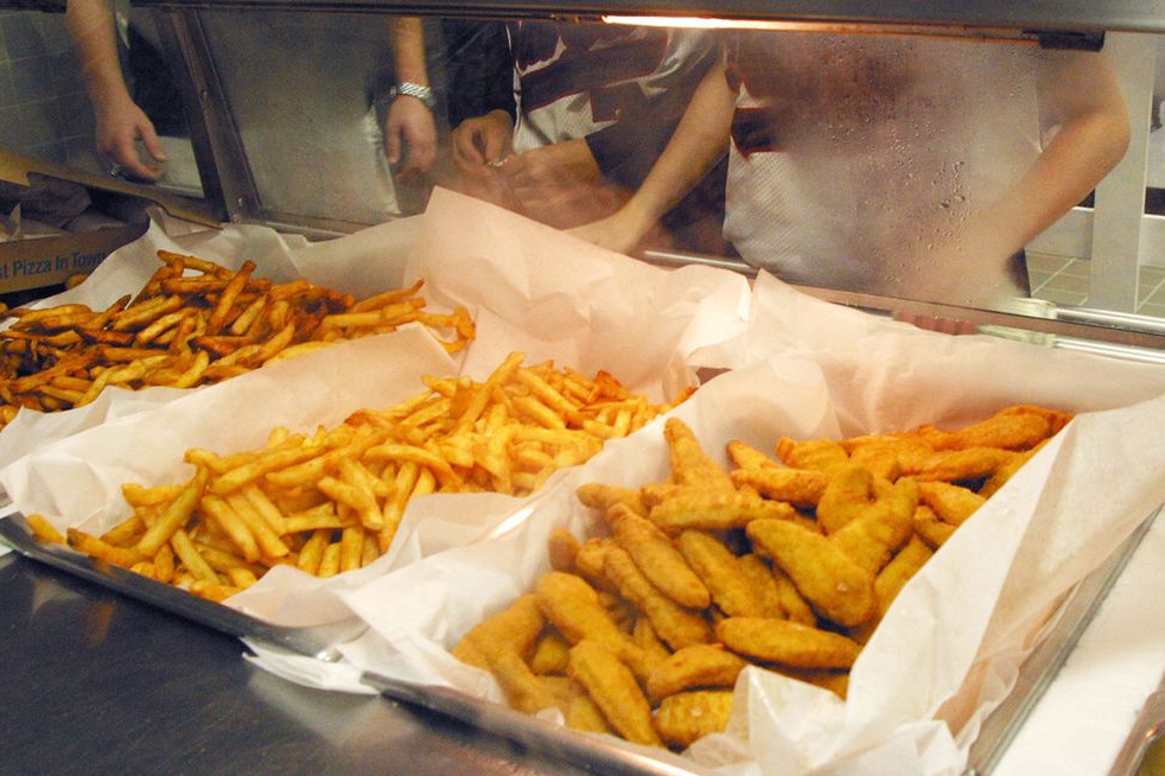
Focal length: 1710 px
How far does the pile of french fries at (x=358, y=478) lie from the point of view of this shot? Roughly is fine.
=> It's about 109 cm away.
